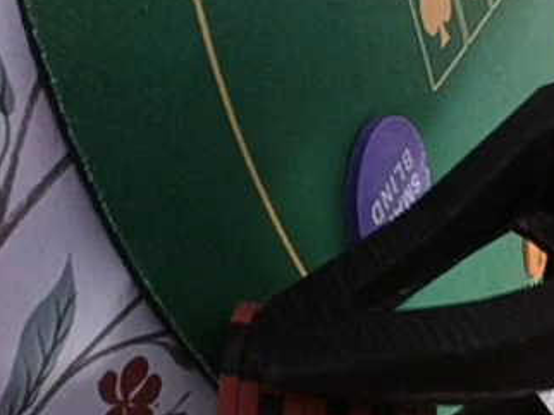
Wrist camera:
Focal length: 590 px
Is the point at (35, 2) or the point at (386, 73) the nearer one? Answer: Of the point at (35, 2) and the point at (386, 73), nearest the camera position is the point at (35, 2).
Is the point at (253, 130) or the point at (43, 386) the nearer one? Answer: Of the point at (253, 130) and the point at (43, 386), nearest the camera position is the point at (43, 386).
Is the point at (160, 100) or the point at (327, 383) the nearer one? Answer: Of the point at (160, 100) and the point at (327, 383), nearest the camera position is the point at (327, 383).
